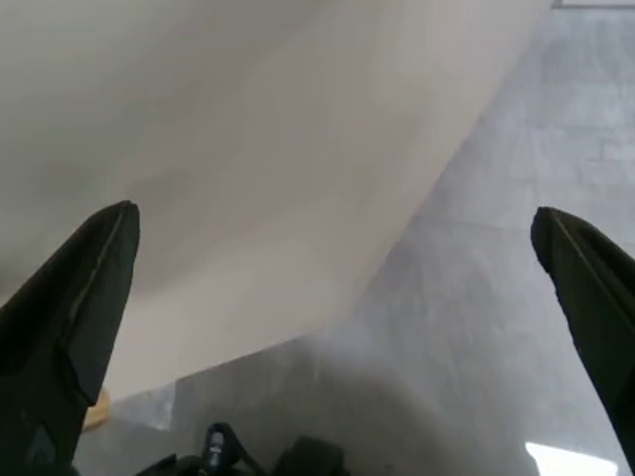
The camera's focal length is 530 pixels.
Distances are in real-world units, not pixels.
The spot at (234, 451) and the spot at (518, 391) sit about 0.336 m from each other.
The distance between the camera and the spot at (380, 286) comes out to 0.684 m.
A straight line from the spot at (422, 388) to the spot at (212, 390) would be 0.293 m long.
